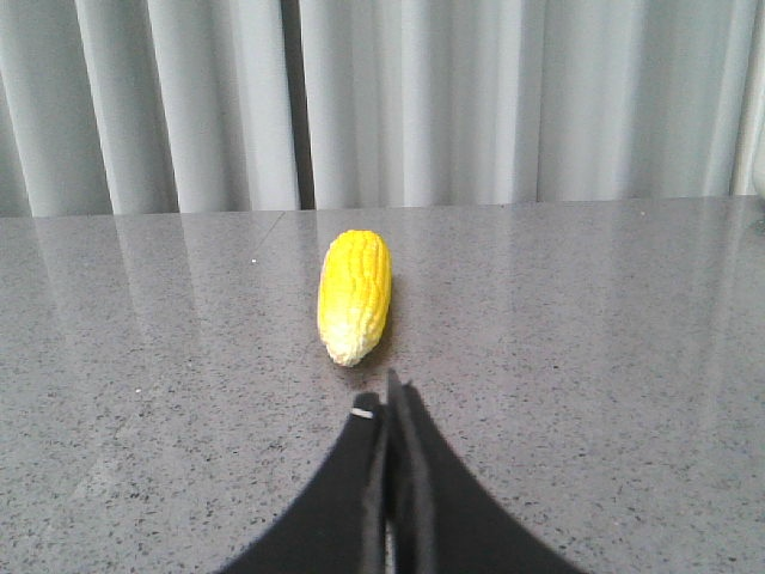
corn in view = Yep
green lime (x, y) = Not found
